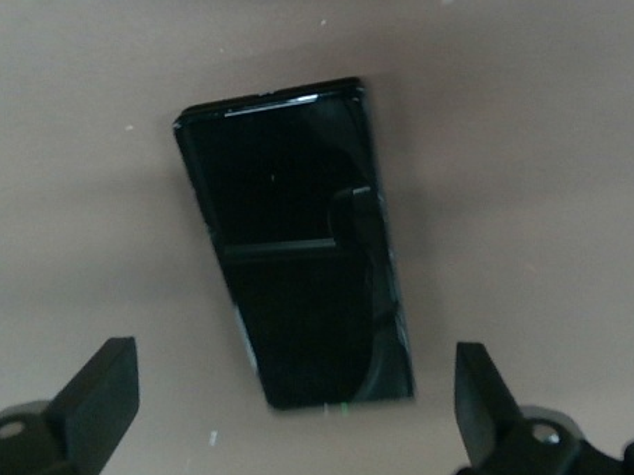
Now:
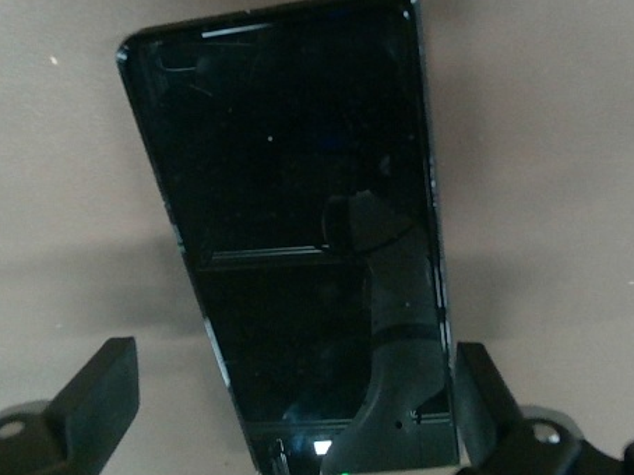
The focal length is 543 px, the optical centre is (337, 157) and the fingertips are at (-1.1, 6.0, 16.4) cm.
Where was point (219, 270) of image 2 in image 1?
[241, 263]
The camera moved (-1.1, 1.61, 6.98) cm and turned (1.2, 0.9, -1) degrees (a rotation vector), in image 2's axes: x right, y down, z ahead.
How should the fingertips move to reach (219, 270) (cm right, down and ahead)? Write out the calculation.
In image 1: (241, 263)
Lens distortion: small
Corrected for the turn = (241, 263) rotated by (-1.2, -0.9, 1) degrees = (230, 273)
Parallax in x = 230 − 219 = 11 px
Pixels from centre = 230 − 337 = -107 px
Depth = (focal length × move right − pixels from centre × move ahead) / parallax = (543 × (-1.1) − (-107) × 6.98) / 11 = (-597.3 − (-746.86)) / 11 = 149.56 / 11 = 13.6 cm
Right of the camera = (x − centre x) × depth / focal length = (219 − 337) × 13.6 / 543 = -3.0 cm
Down from the camera = (y − centre y) × depth / focal length = (270 − 157) × 13.6 / 543 = 2.8 cm
Offset = (right, down, depth) − fingertips = (-3.0, 2.8, 13.6) − (-1.1, 6.0, 16.4) = (-1.9, -3.2, -2.8) cm
Is that point where the fingertips would close? no
